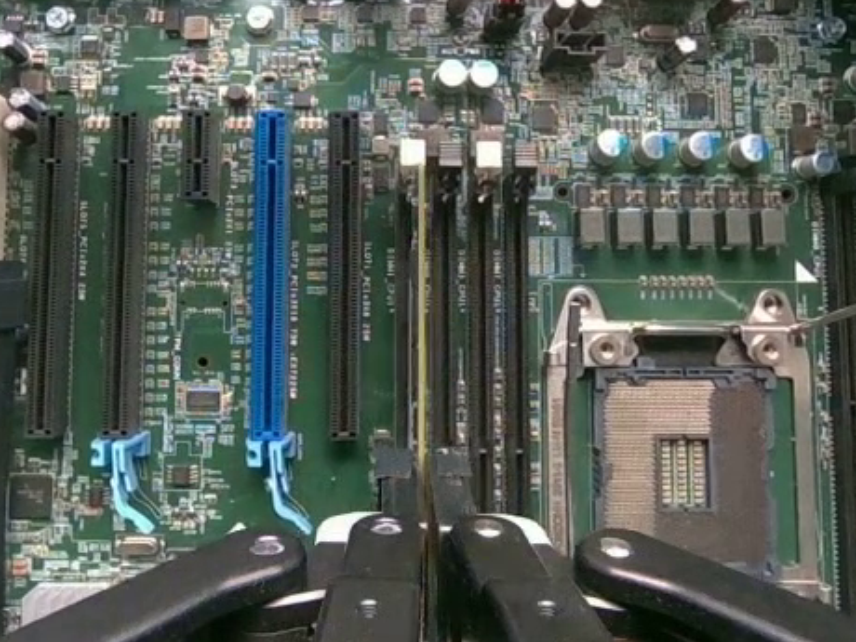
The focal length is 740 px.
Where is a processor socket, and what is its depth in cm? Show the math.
Position in the image: (691, 440)
Opposite edges: (598, 470), (767, 470)
Size in the image = 767 − 598 = 169 px
Actual size ≈ 4.9 cm
Depth = focal length × actual size / size in the image = 740 × 4.9 / 169 = 21.5 cm
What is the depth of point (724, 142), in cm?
21.5
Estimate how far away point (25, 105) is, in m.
0.202
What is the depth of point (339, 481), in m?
0.205
